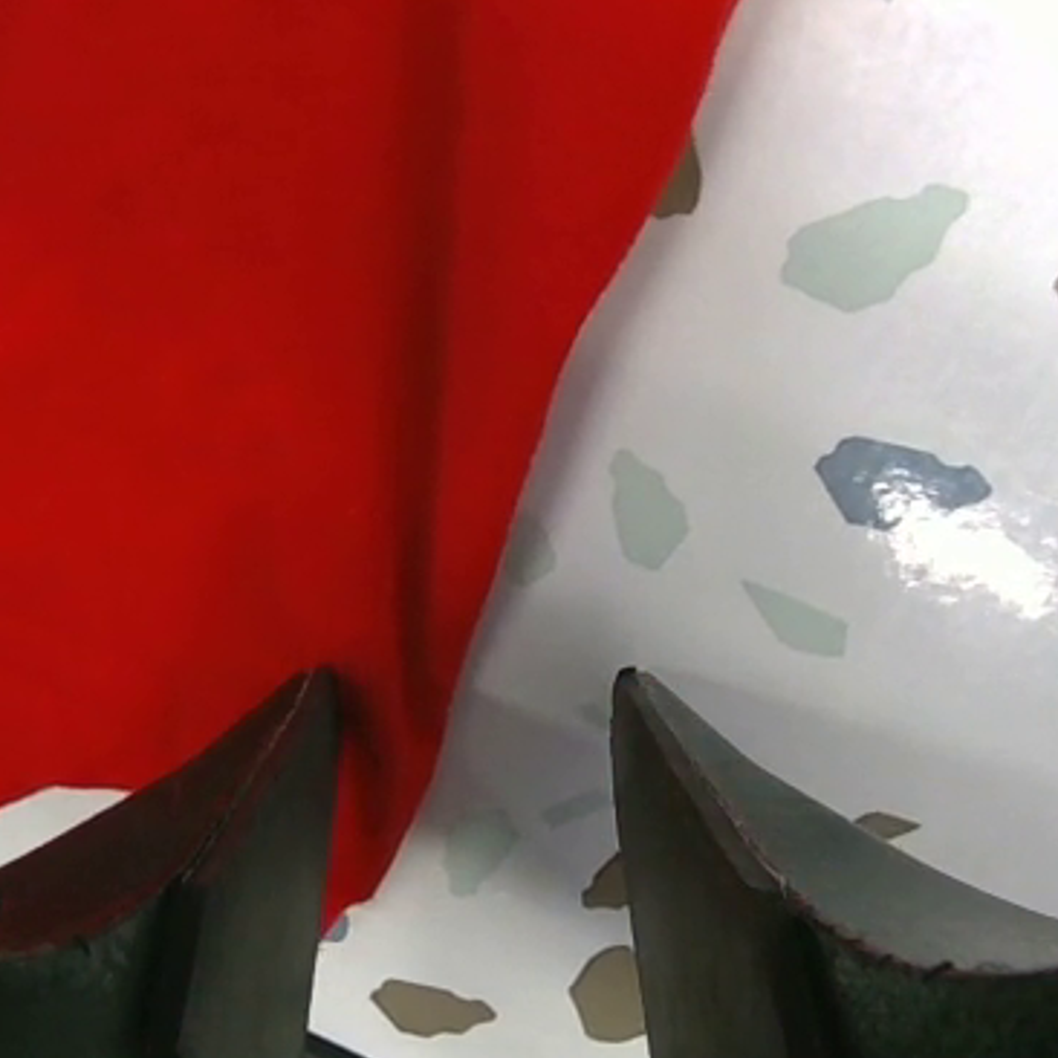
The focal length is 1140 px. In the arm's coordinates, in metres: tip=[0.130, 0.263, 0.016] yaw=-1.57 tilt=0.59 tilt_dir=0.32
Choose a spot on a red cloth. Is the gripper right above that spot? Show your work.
Red cloth: pixel (85, 250)
Going straight down, the gripper lands at: (484, 676)
Error right in the image ≈ -0.048 m
Error up in the image ≈ 0.056 m
Image right, in the arm's axes = (cos(yaw), sin(yaw)) = (cos(-1.57), sin(-1.57)) = (0.001, -1.000)
Image up, in the arm's axes = (-sin(yaw), cos(yaw)) = (1.000, 0.001)
Move = error right · image right + error up · image up = -0.048 · (0.001, -1.000) + 0.056 · (1.000, 0.001) = (0.056, 0.048) m
Target = tip + move = (0.130, 0.263) + (0.056, 0.048) = (0.186, 0.311) m
Length of the move = √(0.056² + 0.048²) = 0.074 m
Lined up (within 0.02 m)? 0.074 ≥ 0.02, so no
